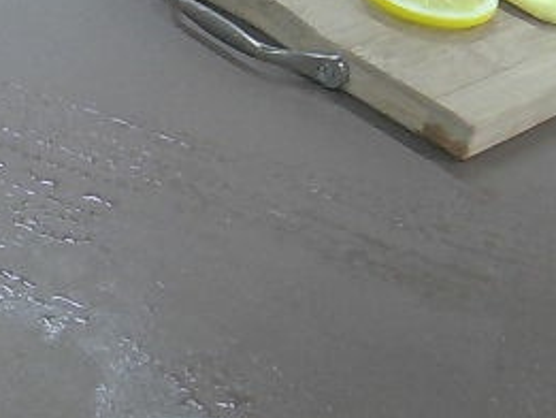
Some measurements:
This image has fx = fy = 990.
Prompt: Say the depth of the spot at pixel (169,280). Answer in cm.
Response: 30.5 cm

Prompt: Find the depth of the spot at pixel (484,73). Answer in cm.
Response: 41.0 cm

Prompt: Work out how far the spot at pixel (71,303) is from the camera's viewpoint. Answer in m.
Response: 0.289 m

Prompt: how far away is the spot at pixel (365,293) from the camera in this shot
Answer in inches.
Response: 12.5 in

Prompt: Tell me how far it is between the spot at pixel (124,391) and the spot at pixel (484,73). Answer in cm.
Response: 21.5 cm

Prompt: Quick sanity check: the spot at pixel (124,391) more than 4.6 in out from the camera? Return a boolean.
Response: true

